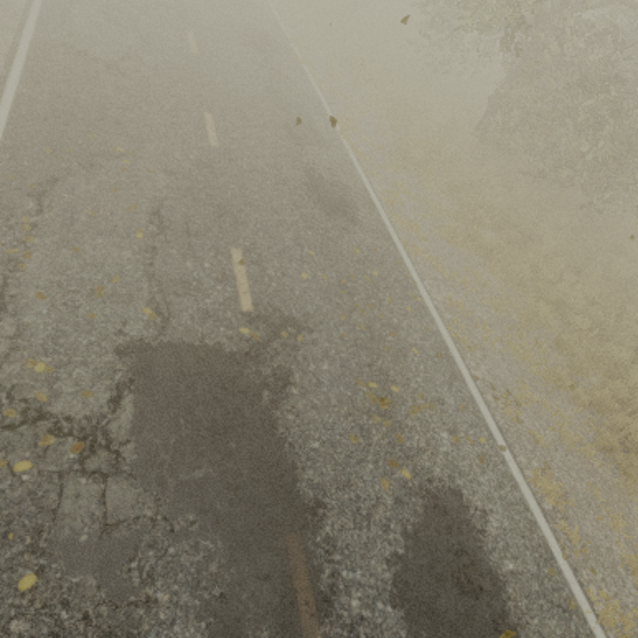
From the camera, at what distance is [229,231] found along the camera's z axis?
9318mm

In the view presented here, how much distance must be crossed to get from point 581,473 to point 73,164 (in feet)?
32.2

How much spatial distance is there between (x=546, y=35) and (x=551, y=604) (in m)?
15.1

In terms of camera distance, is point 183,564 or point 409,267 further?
point 409,267

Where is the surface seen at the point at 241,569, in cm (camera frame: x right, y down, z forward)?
(-76, 249, 514)

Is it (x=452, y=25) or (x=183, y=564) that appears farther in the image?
(x=452, y=25)

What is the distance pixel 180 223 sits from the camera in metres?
9.06

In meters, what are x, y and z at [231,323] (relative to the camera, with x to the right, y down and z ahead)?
(-1.22, 0.10, 7.66)

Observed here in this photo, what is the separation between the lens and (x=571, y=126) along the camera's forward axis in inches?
634

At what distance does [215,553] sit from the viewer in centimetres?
519

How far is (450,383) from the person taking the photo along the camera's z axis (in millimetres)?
8375

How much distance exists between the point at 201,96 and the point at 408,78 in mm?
11493

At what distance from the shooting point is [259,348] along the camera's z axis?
7.47 metres

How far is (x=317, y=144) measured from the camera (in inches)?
527

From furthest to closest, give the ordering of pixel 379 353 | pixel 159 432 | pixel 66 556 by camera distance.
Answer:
pixel 379 353, pixel 159 432, pixel 66 556

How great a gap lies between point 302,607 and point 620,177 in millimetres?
14244

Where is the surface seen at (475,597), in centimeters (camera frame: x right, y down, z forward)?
(179, 318, 567)

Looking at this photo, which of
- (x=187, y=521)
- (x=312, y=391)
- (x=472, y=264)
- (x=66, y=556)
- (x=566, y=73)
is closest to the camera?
(x=66, y=556)

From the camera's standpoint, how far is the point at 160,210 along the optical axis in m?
9.16

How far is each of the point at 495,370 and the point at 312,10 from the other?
810 inches

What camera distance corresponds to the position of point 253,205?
1020 cm

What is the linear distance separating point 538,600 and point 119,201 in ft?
27.6

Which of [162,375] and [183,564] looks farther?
[162,375]
